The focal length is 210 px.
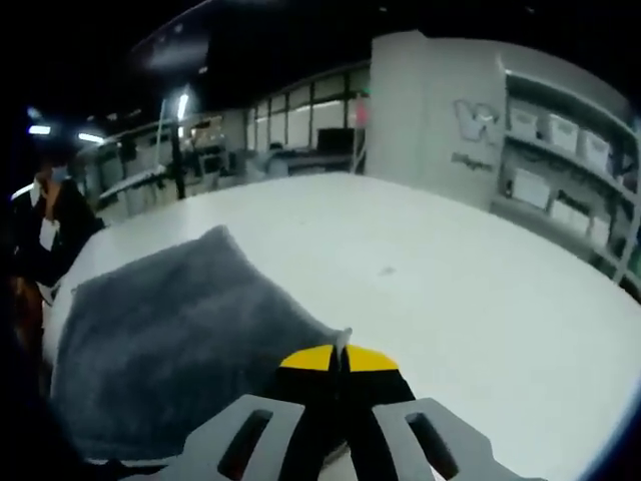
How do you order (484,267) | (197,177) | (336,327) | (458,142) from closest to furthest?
(336,327)
(484,267)
(458,142)
(197,177)

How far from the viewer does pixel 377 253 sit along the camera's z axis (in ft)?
1.034

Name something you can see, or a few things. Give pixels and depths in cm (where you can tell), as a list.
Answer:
- logo (471,120): 160.0 cm
- grey towel (170,341): 13.4 cm
- white table (471,301): 21.7 cm
- person (50,230)

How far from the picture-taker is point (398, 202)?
0.576 m

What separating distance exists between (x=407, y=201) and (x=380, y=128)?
220.5 cm

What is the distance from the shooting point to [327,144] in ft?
11.549

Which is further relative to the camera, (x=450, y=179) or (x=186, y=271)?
(x=450, y=179)

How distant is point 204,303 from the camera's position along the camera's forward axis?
0.185 m

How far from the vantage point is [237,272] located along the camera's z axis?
0.240 m

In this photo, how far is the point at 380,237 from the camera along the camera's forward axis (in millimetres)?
363

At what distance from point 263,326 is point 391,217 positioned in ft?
1.218

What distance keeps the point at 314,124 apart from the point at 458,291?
14.763ft

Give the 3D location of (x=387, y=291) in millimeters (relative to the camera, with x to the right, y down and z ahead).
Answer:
(61, 47, 237)

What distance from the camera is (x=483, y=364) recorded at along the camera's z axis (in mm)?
138

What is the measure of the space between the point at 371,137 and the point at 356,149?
0.255 metres

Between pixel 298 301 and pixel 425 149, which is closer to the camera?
pixel 298 301

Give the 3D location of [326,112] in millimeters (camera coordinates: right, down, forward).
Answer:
(-154, -2692, 3545)

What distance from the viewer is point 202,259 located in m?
0.254
